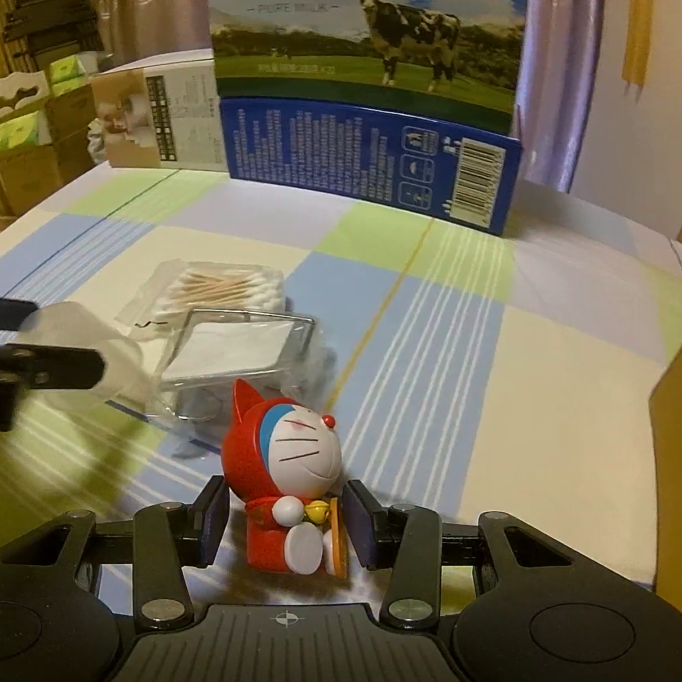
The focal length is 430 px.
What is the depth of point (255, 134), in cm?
35.3
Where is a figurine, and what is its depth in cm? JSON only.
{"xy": [279, 448], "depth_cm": 12.6}
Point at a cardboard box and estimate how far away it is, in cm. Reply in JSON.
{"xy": [156, 107], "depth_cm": 37.5}
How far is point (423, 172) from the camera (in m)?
0.310
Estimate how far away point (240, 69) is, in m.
0.307
